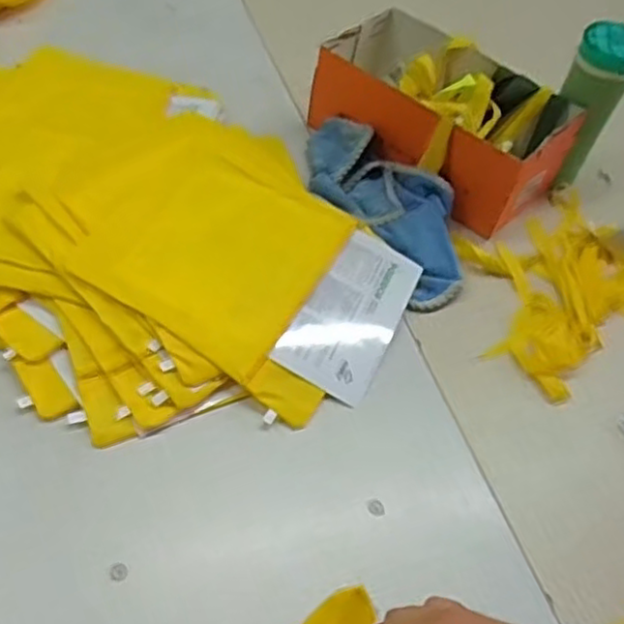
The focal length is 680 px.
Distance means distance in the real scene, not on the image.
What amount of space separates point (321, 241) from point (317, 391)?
0.185 metres

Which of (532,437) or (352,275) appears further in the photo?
(352,275)

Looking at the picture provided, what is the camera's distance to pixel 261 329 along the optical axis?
69.9cm

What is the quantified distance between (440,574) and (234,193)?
0.465 metres

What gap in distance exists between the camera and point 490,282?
0.833 metres

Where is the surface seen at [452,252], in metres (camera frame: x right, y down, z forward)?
(0.161, -0.066, 0.828)

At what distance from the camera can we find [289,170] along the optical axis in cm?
88.0

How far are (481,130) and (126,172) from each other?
45.4 centimetres

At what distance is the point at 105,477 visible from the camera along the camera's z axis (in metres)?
0.601

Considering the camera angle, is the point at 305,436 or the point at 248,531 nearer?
the point at 248,531

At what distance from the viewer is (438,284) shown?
2.651 feet

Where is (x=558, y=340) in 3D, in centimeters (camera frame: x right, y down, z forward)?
(26.9, 3.4, 78.5)

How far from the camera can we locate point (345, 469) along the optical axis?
2.114 ft

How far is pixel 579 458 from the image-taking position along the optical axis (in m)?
0.700

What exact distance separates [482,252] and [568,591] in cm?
39.8

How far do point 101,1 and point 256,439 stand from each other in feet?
2.765

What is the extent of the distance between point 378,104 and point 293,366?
37.8 centimetres

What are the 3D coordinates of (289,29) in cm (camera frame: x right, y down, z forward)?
(-8.6, -96.2, 247.7)

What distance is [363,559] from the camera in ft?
1.938

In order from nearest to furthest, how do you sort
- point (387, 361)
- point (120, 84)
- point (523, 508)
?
point (523, 508) → point (387, 361) → point (120, 84)

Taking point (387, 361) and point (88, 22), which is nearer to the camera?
point (387, 361)

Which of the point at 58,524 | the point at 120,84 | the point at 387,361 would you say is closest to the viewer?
the point at 58,524

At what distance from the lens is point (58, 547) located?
1.841ft
